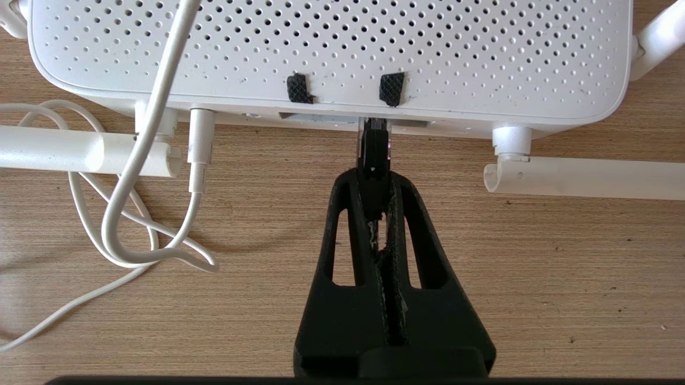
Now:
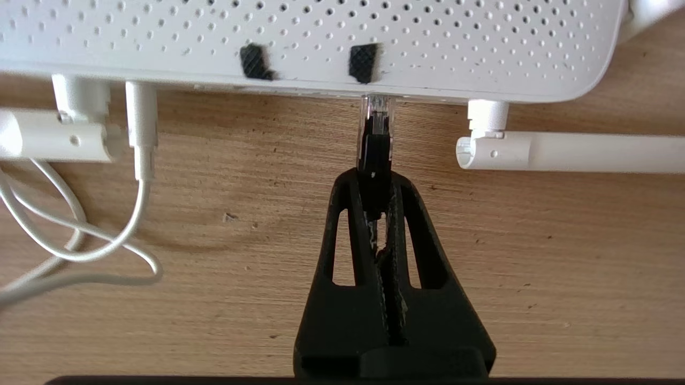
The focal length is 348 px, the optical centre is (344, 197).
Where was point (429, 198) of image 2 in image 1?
[506, 212]
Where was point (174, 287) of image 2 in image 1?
[291, 308]
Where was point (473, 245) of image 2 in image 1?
[553, 253]
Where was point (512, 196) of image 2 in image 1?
[584, 204]
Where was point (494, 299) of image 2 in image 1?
[581, 304]
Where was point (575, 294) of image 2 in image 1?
[667, 296]
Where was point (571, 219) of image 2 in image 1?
[648, 220]
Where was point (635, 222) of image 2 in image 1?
out of view
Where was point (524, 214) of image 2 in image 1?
[599, 220]
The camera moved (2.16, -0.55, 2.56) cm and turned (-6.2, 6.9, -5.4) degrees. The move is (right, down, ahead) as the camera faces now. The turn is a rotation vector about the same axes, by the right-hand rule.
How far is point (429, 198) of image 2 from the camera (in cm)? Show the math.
In image 1: (506, 212)
Lens distortion: small
Corrected for the turn = (506, 212) rotated by (6.2, -6.9, 5.4) degrees = (457, 187)
Disparity in x = 457 − 429 = 28 px
Pixels from centre = 457 − 344 = 113 px
Depth = (focal length × move right − pixels from centre × move ahead) ÷ disparity = (348 × 2.16 − 113 × 2.56) ÷ 28 = (751.68 − 289.28) ÷ 28 = 462.4 ÷ 28 = 16.5 cm
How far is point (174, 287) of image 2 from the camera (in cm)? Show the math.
In image 1: (291, 308)
Lens distortion: small
Corrected for the turn = (291, 308) rotated by (6.2, -6.9, 5.4) degrees = (241, 263)
Disparity in x = 241 − 174 = 67 px
Pixels from centre = 241 − 344 = -103 px
Depth = (focal length × move right − pixels from centre × move ahead) ÷ disparity = (348 × 2.16 − (-103) × 2.56) ÷ 67 = (751.68 − (-263.68)) ÷ 67 = 1015.36 ÷ 67 = 15.2 cm
